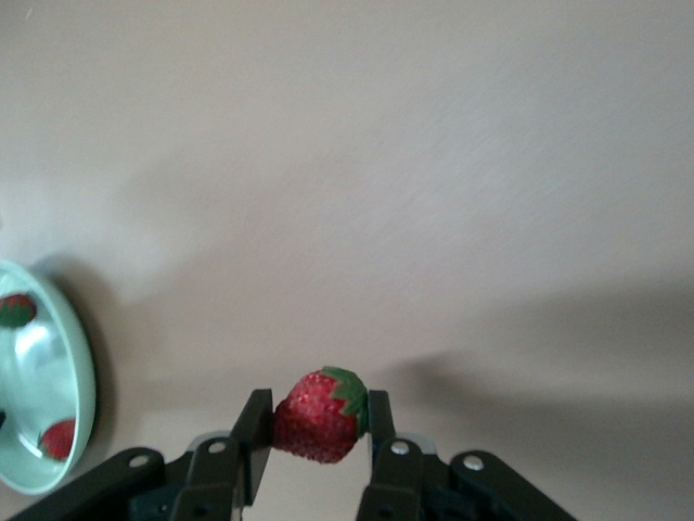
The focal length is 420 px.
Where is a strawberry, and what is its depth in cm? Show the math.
Location: (321, 418)
Edges: (308, 459), (336, 368)
Span in the image = √((336 - 308)² + (459 - 368)²) = 95 px
Real span ≈ 3.2 cm
Depth = focal length · real span / span in the image = 420 · 3.2 / 95 = 14.1 cm
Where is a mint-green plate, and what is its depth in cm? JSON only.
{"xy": [47, 368], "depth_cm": 37.6}
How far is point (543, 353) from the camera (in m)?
0.190
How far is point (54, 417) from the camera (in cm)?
37.6
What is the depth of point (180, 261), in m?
0.292
